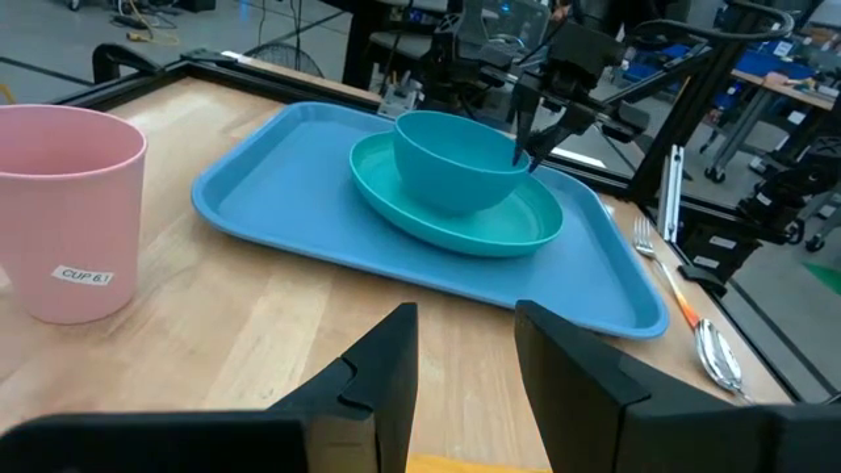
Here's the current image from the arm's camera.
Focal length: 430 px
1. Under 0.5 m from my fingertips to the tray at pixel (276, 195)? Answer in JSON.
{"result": true}
